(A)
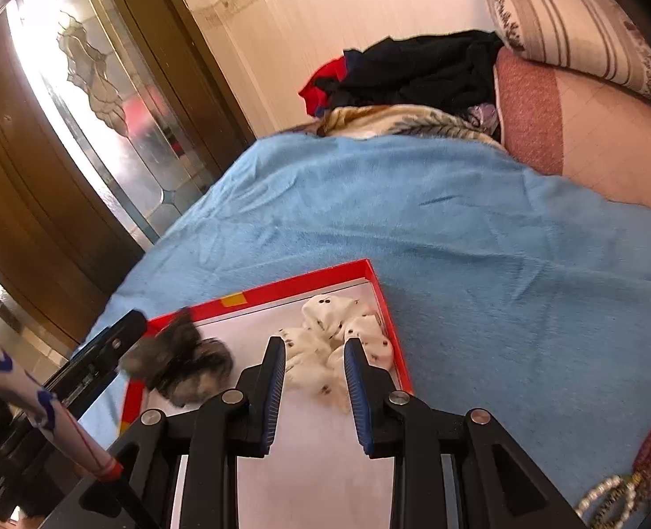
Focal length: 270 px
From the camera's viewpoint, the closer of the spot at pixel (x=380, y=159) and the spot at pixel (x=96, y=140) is the spot at pixel (x=380, y=159).
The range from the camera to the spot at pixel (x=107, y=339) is 0.13 m.
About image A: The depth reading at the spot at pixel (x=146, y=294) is 0.36 m.
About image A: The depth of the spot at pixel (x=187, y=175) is 0.80 m.
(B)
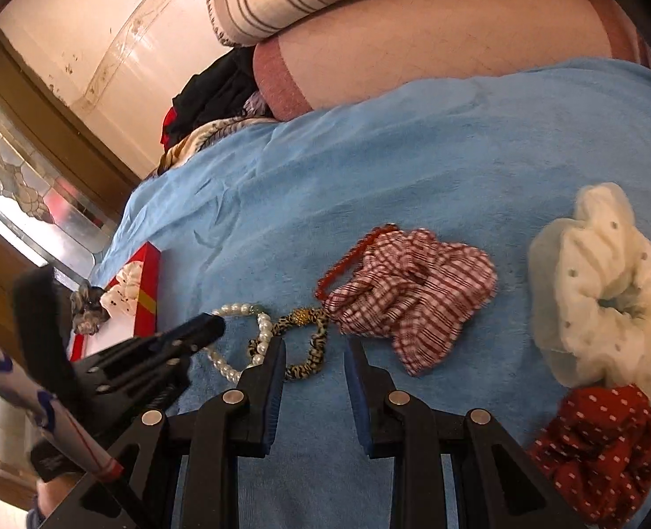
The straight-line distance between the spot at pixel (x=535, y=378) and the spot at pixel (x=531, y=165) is 0.16 m.
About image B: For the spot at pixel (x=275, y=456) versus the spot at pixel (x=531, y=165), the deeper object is the spot at pixel (x=531, y=165).
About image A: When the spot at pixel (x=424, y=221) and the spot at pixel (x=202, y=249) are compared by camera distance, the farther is the spot at pixel (x=202, y=249).
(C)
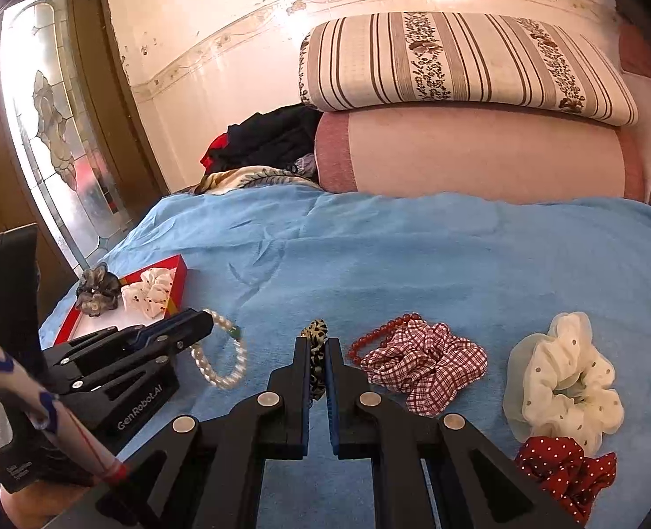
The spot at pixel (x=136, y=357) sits 0.11 m from the camera.
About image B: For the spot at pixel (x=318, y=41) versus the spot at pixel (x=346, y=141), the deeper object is the spot at pixel (x=318, y=41).
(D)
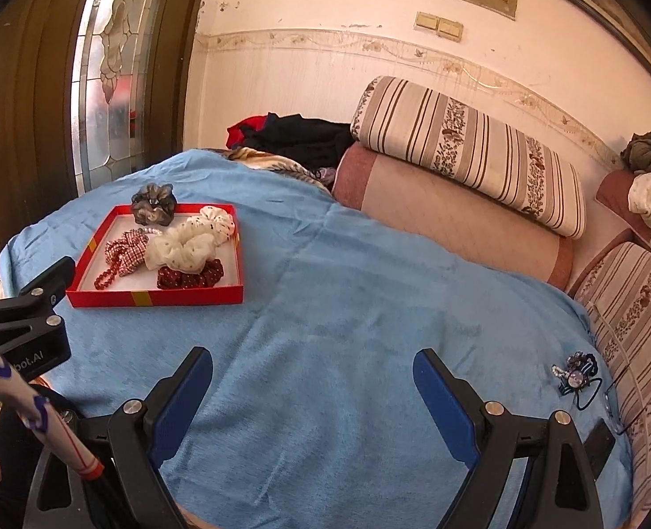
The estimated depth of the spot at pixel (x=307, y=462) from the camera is 0.20 m.
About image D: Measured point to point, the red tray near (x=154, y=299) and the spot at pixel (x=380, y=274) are 0.37 m apart.
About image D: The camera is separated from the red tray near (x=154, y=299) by 0.30 m.
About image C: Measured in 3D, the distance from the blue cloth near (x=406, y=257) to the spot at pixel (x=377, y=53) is 0.40 m.
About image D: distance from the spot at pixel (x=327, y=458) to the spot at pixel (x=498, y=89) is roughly 1.10 m
